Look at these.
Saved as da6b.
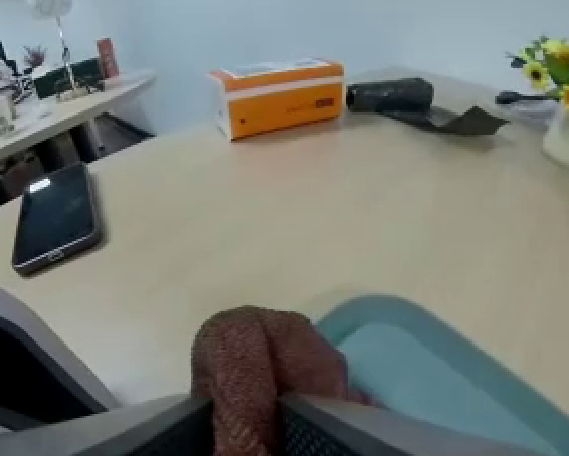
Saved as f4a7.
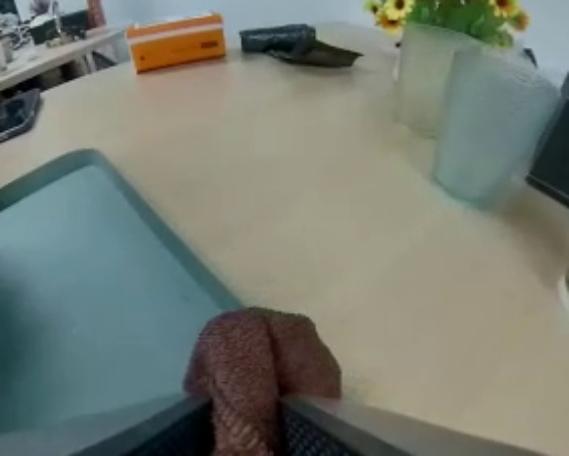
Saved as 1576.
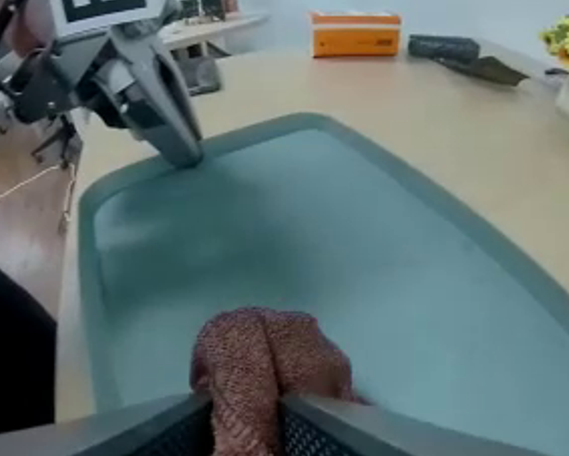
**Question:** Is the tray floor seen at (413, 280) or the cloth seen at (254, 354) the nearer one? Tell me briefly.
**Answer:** the cloth

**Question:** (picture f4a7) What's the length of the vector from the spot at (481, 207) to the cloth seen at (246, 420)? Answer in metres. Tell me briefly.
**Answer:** Roughly 0.229 m.

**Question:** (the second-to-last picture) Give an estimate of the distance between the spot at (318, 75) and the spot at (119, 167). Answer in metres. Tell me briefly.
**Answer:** Looks like 0.308 m.

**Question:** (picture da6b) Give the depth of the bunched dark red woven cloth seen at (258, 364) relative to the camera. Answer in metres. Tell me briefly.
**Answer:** Close to 0.105 m.

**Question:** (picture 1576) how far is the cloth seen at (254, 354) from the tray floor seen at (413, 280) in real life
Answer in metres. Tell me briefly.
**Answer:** About 0.107 m apart.

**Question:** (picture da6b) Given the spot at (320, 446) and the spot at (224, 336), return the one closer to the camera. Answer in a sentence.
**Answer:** The spot at (320, 446) is nearer the lens.

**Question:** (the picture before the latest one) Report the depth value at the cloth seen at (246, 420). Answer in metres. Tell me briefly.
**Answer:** 0.090 m or so.

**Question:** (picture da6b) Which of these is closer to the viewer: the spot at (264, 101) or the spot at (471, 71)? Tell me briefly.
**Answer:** Going with the spot at (264, 101).

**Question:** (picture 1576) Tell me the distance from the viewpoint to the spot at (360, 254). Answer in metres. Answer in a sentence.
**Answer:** The depth is 0.184 m.

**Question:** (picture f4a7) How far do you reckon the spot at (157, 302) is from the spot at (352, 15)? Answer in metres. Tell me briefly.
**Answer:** Close to 0.906 m.

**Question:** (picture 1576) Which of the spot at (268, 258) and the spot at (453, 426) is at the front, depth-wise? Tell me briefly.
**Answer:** Closer: the spot at (453, 426)

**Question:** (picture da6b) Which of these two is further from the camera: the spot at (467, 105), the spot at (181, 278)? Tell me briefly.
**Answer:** The spot at (467, 105), I'd say.

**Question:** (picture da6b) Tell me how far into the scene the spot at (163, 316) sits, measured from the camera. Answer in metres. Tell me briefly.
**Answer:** 0.162 m.

